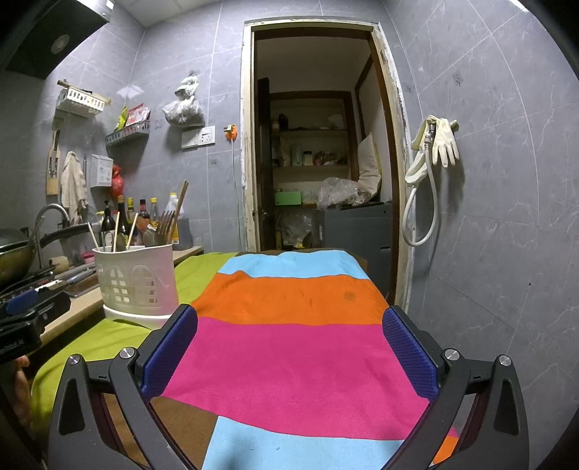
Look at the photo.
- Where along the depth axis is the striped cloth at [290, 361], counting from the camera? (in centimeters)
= 22.5
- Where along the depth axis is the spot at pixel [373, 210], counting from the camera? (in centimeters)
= 128.8
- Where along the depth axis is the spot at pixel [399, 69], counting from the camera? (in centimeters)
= 76.3
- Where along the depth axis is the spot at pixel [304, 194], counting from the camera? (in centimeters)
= 221.0
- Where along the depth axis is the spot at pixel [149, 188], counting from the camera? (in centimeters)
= 93.8
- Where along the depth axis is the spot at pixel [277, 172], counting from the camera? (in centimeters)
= 217.7
